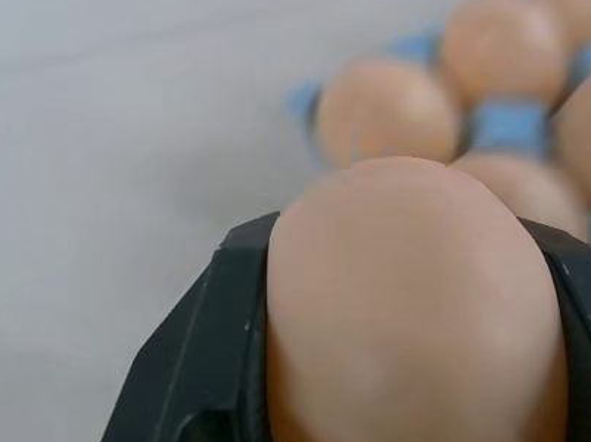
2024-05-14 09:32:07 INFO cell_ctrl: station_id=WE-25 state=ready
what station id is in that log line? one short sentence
The station id is WE-25.

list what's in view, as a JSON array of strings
["brown eggs", "blue egg tray", "black gripper fingers", "pale grey surface"]

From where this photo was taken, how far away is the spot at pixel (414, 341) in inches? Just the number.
2.5

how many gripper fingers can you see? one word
Two

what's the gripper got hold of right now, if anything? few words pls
a brown egg

